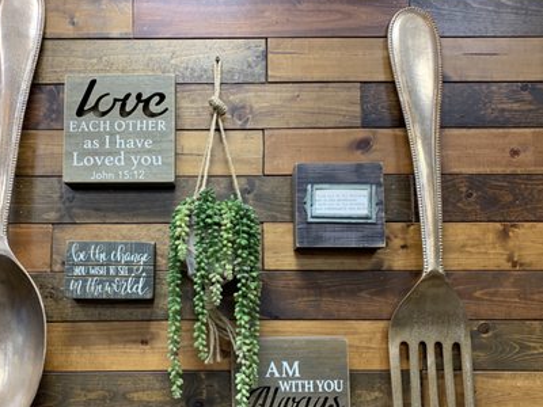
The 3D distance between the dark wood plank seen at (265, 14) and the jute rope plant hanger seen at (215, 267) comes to 0.49 m.
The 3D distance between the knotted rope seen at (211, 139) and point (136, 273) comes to 0.27 m.
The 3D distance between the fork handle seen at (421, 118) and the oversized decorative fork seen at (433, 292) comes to 0.30 m.
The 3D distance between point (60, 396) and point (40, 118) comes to 0.49 m.
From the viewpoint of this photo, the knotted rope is 1.53 m away.
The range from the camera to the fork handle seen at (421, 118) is 1.52 m.
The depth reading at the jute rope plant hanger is 1.42 m.
